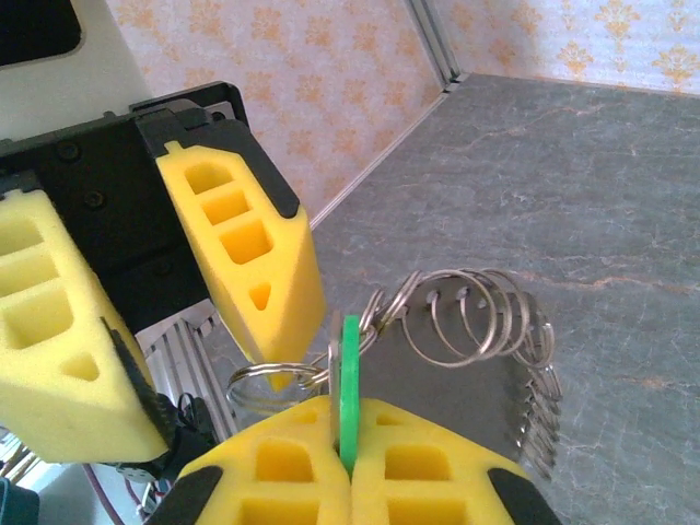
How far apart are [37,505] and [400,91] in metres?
0.966

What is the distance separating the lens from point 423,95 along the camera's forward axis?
885 millimetres

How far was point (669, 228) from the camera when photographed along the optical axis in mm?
443

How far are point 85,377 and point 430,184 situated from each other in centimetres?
64.3

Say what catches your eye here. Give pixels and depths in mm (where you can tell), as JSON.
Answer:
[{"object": "key", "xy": [348, 377], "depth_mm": 66}, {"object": "keyring", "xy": [481, 322]}]

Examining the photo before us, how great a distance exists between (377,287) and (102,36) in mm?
506

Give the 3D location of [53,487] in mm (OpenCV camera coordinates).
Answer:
(-499, 378, 702)

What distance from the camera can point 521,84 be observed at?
0.715 meters

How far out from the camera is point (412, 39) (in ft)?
2.690

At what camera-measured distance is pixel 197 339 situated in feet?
2.532

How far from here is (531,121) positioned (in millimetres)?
646

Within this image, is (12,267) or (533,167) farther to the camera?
(533,167)

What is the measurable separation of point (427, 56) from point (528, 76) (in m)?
0.220

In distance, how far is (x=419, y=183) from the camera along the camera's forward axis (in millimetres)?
697

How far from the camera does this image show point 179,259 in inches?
5.77

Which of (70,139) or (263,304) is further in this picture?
(70,139)

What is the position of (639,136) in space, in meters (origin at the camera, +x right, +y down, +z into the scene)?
(0.357, -0.154, 0.531)
